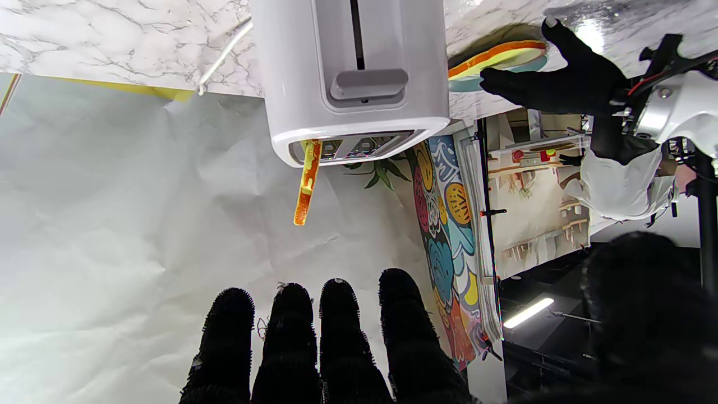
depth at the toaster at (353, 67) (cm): 19.0
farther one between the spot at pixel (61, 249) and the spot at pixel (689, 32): spot at pixel (61, 249)
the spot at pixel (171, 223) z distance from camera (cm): 76.6
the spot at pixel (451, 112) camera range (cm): 91.4
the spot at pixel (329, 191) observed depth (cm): 100.4
